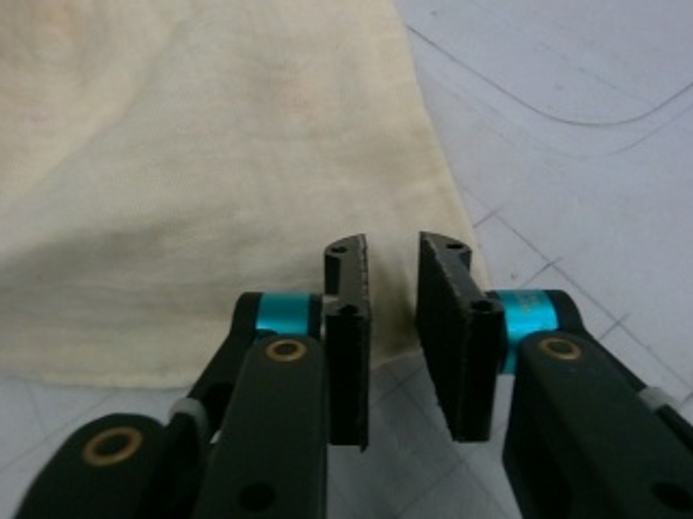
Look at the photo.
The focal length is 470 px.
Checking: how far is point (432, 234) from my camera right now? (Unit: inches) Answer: 3.6 inches
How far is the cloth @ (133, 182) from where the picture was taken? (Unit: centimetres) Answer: 11.4 centimetres
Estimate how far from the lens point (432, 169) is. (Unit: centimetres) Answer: 11.7 centimetres
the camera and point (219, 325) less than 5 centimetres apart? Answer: nope
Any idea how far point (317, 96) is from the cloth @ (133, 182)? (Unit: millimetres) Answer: 55 millimetres
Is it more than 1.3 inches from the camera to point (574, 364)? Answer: yep
